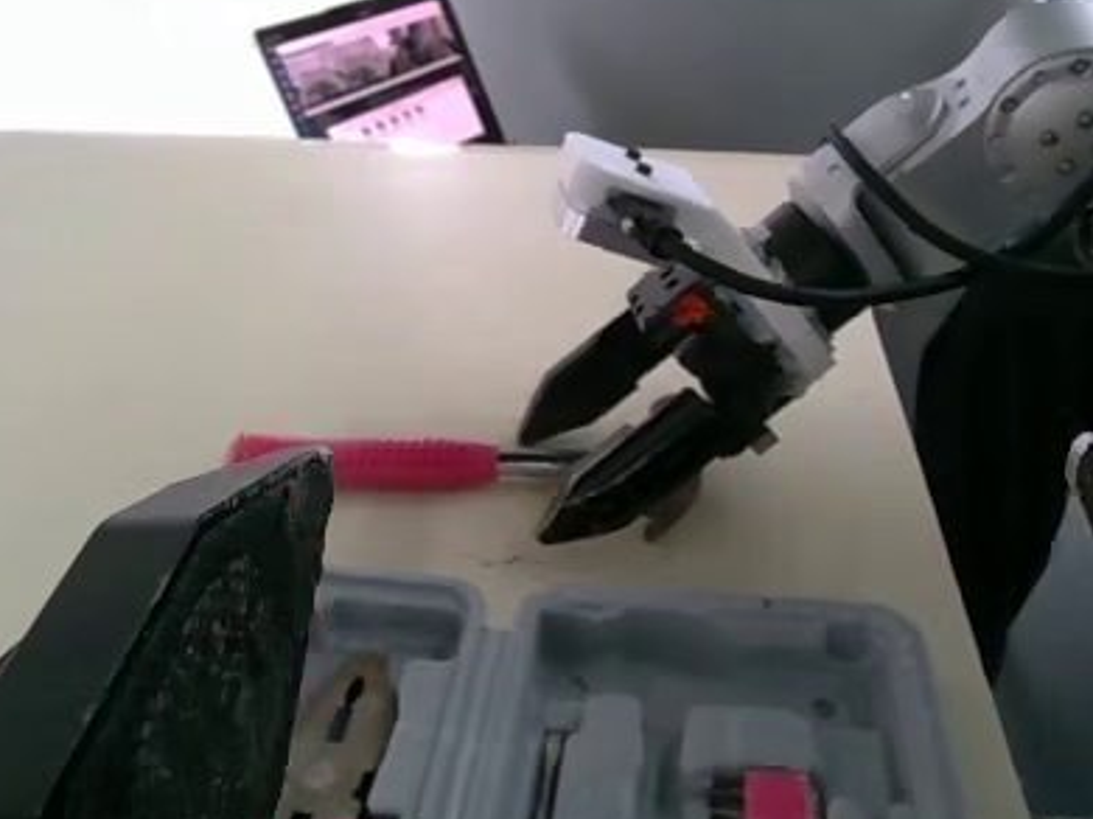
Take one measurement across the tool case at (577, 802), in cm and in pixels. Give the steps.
Real span: about 14.1 cm
Endpoints: (368, 802), (959, 802)
Span in the image = 959 - 368 = 591 px
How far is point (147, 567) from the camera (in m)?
0.068
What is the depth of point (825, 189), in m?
0.352
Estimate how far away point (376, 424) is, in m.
0.433
